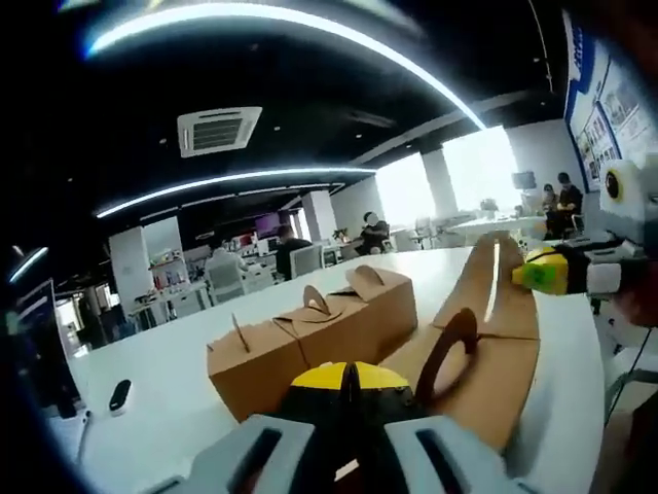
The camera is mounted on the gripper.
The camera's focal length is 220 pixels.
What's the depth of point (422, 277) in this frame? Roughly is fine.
2 feet
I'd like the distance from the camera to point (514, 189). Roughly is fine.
10 feet
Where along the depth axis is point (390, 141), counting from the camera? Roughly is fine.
13 feet
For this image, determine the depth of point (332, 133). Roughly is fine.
10 feet
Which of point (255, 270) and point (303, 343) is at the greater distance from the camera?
Point (255, 270)
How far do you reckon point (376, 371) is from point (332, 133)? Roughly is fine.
12 feet
